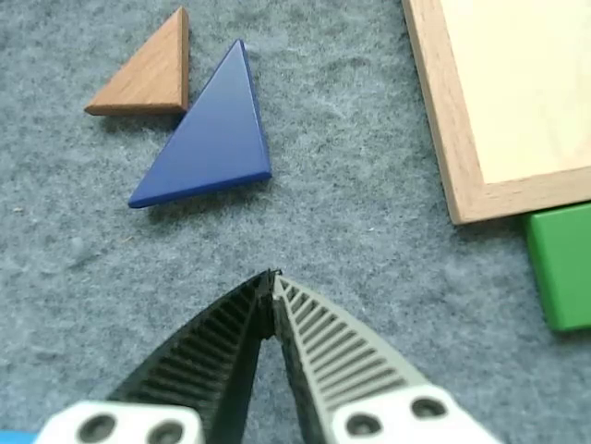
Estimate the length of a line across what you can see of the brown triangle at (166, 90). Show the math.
True span ≈ 2.5 cm
Edges: (132, 57), (186, 109)
Span in the image = √((186 − 132)² + (109 − 57)²) = 75 px
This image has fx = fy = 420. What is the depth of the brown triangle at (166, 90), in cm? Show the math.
Depth = focal length × true span ÷ span in the image = 420 × 2.5 ÷ 75 = 14.0 cm
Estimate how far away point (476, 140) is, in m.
0.130
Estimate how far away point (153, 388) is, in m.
0.083
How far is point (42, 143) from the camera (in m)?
0.150
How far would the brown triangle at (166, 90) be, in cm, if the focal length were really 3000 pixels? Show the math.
Depth = focal length × true span ÷ span in the image = 3000 × 2.5 ÷ 75 = 100.0 cm
